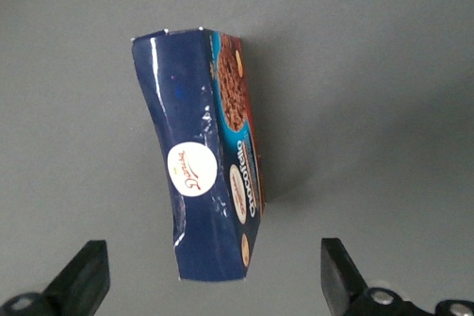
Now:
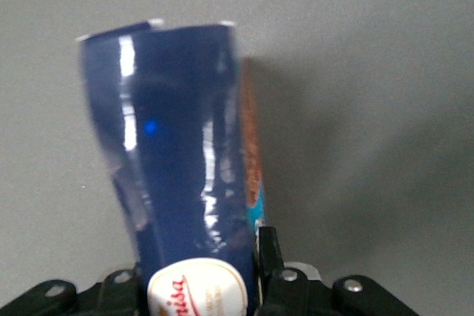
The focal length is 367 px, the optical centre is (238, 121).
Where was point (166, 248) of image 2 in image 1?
moved
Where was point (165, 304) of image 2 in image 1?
moved
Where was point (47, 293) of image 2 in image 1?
on the gripper
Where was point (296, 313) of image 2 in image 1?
on the gripper
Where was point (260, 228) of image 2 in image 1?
on the gripper
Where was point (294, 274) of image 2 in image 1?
on the gripper
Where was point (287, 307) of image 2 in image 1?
on the gripper
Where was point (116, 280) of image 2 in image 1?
on the gripper
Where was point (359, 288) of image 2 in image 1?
on the gripper
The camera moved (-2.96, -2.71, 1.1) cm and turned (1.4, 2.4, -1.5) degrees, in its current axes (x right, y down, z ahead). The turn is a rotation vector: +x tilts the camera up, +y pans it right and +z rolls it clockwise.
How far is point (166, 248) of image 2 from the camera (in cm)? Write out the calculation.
Match in image 1: it moved, so can't triangulate
Depth by eye ≈ 11.3 cm
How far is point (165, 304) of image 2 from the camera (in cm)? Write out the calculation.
Match in image 1: it moved, so can't triangulate
Depth by eye ≈ 11.1 cm
